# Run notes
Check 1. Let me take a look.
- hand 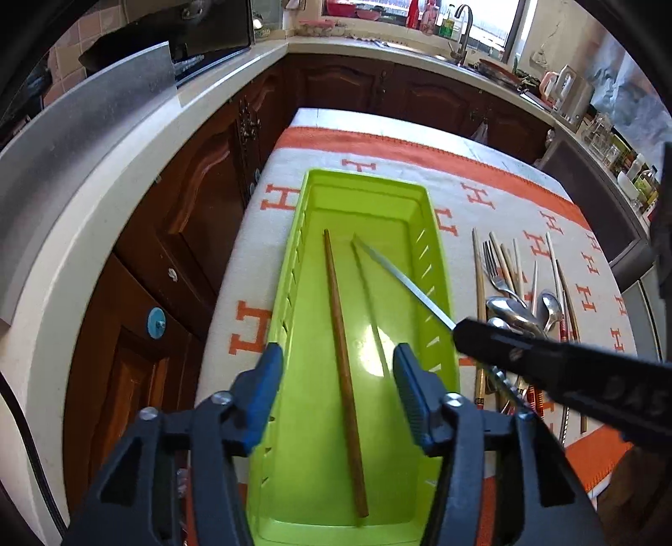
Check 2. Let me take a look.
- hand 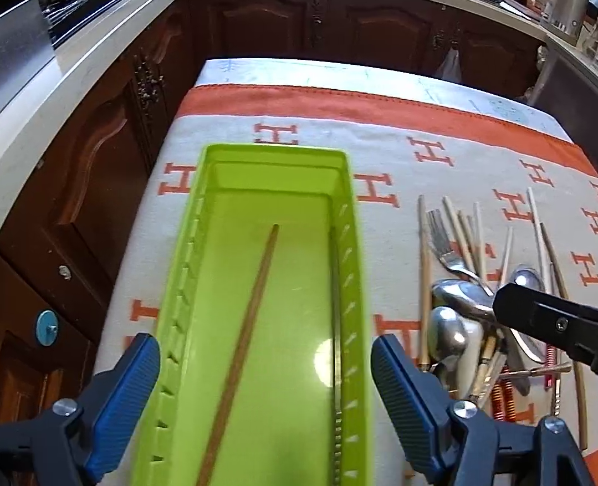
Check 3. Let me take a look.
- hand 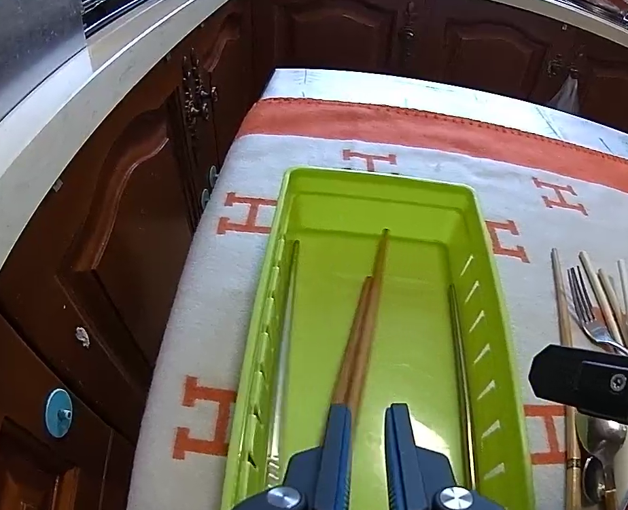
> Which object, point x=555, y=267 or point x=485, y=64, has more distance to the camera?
Out of point x=555, y=267 and point x=485, y=64, the one further from the camera is point x=485, y=64.
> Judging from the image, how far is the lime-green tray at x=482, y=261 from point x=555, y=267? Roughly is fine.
The estimated distance from point x=555, y=267 to the lime-green tray at x=482, y=261 is 99 mm.
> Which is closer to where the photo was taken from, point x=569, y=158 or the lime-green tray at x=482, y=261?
Weighing point x=569, y=158 against the lime-green tray at x=482, y=261 for camera distance, the nearer is the lime-green tray at x=482, y=261.
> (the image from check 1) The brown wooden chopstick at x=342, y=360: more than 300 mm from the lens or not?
nope
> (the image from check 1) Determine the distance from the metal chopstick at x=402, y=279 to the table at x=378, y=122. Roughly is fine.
Measured point to point, the metal chopstick at x=402, y=279 and the table at x=378, y=122 are 351 mm apart.
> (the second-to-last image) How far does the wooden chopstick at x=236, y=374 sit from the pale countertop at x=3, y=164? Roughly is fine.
Measured point to point, the pale countertop at x=3, y=164 and the wooden chopstick at x=236, y=374 are 231 mm apart.
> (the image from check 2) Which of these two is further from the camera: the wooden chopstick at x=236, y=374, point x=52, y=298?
As for the wooden chopstick at x=236, y=374 and point x=52, y=298, the farther away is point x=52, y=298.
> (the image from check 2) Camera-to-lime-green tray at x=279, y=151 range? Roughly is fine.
The camera's distance to the lime-green tray at x=279, y=151 comes out to 269 mm.
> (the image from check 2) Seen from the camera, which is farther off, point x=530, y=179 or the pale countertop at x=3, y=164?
Ranking point x=530, y=179 and the pale countertop at x=3, y=164 by depth, the farther comes out as point x=530, y=179.
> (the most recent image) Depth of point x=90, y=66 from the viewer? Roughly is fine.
Point x=90, y=66 has a depth from the camera of 271 mm.
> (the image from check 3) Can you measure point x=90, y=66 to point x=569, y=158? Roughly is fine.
Measured point to point, point x=90, y=66 and point x=569, y=158 are 461 mm apart.
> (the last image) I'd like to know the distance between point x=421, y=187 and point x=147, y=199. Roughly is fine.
Point x=147, y=199 lies at a distance from point x=421, y=187 of about 305 mm.
